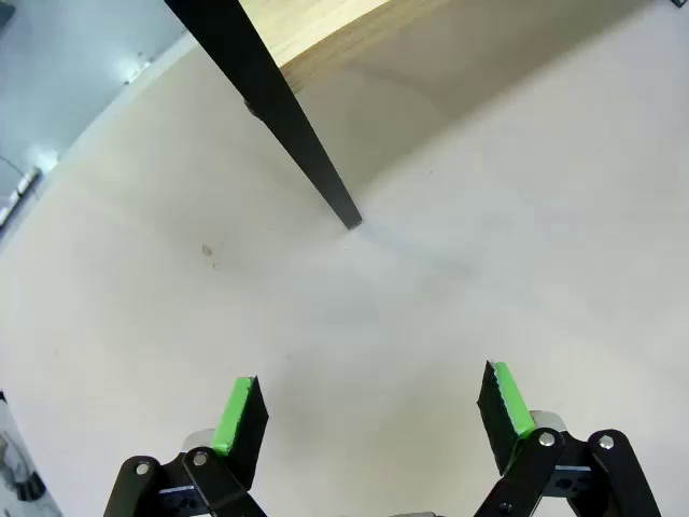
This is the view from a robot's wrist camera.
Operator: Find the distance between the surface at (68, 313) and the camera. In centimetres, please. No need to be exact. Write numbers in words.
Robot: Twenty-seven centimetres.
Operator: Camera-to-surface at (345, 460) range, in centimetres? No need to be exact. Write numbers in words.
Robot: Twenty-three centimetres.
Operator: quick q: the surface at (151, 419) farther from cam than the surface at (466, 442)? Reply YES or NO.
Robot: YES.
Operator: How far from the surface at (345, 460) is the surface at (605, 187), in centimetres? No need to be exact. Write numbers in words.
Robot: Twenty-five centimetres.
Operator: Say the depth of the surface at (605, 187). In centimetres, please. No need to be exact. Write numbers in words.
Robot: Twenty-two centimetres.
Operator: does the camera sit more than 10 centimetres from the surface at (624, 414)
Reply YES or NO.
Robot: YES.
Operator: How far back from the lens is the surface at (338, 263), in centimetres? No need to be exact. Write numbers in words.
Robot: Twenty-four centimetres.
